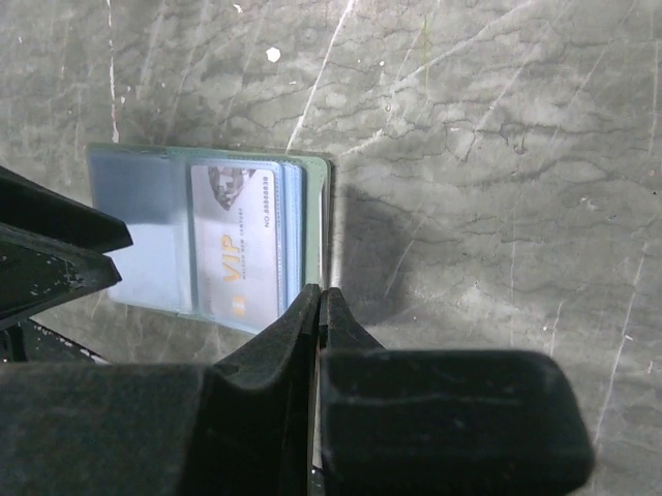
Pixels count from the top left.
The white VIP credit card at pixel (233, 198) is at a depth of 8 inches.
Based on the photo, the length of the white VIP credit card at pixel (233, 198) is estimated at 3 inches.
